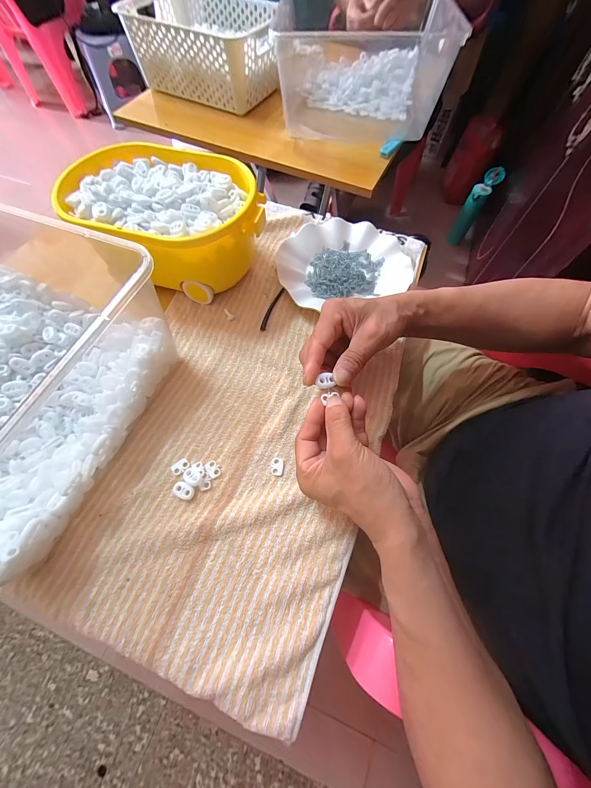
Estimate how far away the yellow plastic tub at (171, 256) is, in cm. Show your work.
Edges: (55, 181), (254, 258)
Real size ≈ 28.5 cm
Size in pixels = √((254 - 55)² + (258 - 181)²) = 213 px
Focal length ≈ 280 px
Depth = focal length · real size / size in pixels = 280 · 28.5 / 213 = 37.5 cm
